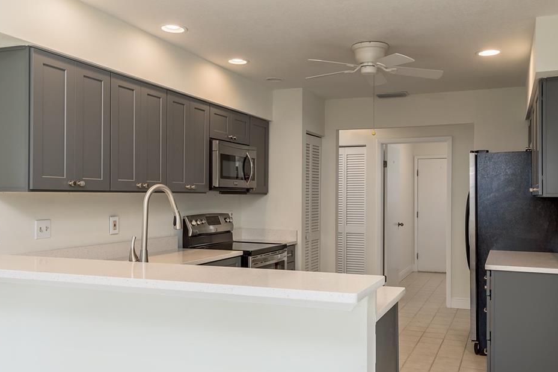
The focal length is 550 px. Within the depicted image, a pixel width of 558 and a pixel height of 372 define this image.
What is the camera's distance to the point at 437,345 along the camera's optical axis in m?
4.74

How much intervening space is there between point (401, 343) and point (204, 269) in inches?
127

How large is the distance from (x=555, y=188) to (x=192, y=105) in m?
2.59

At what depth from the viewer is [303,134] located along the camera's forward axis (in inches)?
214

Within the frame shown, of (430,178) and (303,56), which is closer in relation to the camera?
(303,56)

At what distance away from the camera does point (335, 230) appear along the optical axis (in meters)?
6.02

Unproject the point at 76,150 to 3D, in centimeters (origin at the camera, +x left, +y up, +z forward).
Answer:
(113, 20, 309)

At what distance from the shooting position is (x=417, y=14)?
10.6 ft

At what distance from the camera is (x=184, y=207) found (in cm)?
481

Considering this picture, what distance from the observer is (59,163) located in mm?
2977

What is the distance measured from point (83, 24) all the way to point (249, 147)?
7.16ft

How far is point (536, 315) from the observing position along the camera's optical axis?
3329mm

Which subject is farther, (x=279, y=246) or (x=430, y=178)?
(x=430, y=178)

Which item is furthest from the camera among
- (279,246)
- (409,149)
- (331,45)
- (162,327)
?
(409,149)

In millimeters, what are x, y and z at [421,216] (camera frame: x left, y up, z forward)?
(-2452, -532, 9476)

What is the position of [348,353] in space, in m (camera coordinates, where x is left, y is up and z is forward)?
(-0.24, -0.57, 1.86)

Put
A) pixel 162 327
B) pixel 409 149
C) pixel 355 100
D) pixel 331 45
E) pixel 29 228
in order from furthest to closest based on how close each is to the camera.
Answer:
pixel 409 149 → pixel 355 100 → pixel 331 45 → pixel 29 228 → pixel 162 327

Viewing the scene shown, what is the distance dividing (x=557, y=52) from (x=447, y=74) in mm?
1622

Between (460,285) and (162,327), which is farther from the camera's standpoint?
(460,285)

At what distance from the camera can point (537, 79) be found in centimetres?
342

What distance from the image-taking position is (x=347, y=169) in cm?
780

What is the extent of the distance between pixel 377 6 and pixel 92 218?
2276 mm

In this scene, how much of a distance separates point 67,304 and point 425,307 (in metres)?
4.94
